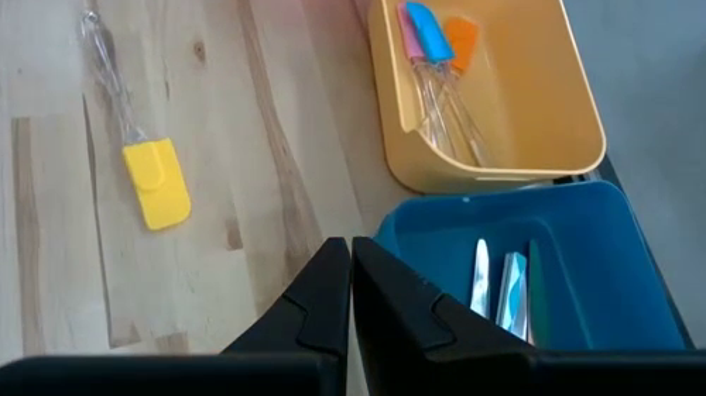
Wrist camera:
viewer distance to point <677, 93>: 194 centimetres
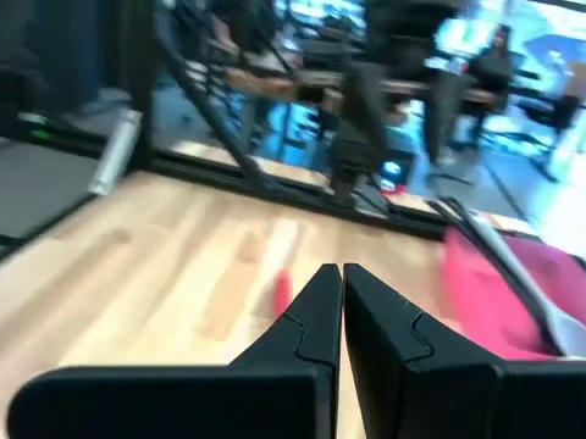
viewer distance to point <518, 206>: 317 centimetres
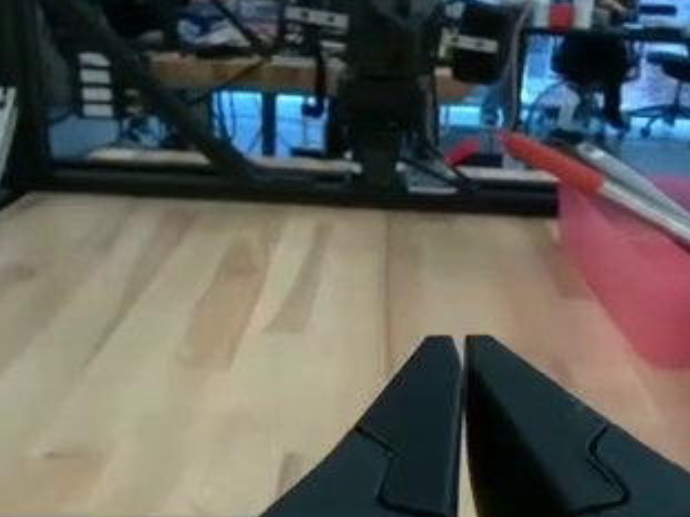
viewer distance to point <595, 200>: 62 centimetres
